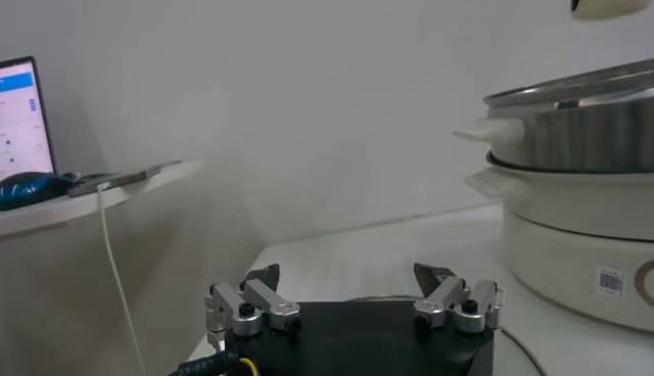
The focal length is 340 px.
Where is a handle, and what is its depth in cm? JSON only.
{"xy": [498, 186], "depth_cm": 33.6}
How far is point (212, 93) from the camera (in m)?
0.683
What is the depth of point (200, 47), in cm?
66.5
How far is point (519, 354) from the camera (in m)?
0.291
